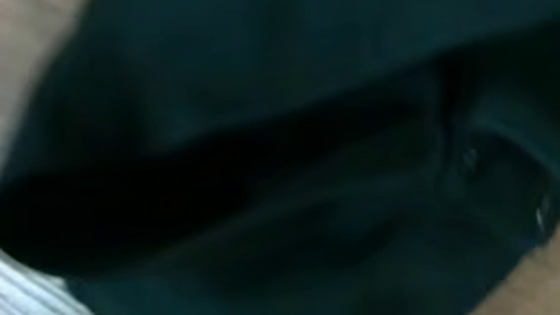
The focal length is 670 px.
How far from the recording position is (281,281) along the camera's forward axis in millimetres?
249

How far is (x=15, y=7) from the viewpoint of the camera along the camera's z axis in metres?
0.344

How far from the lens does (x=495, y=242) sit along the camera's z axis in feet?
0.774

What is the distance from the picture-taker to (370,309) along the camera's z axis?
0.821 ft

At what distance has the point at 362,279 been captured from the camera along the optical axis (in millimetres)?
246

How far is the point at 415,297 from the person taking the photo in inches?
9.77
